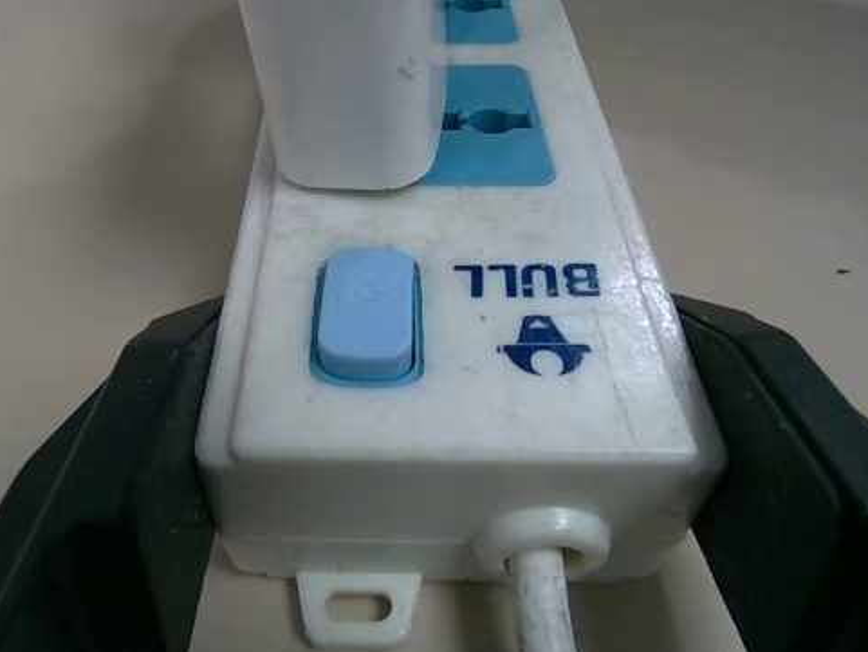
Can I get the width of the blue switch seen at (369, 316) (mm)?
approximately 12 mm
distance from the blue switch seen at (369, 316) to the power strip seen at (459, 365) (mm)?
approximately 12 mm
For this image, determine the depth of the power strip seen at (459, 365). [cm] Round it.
approximately 8 cm
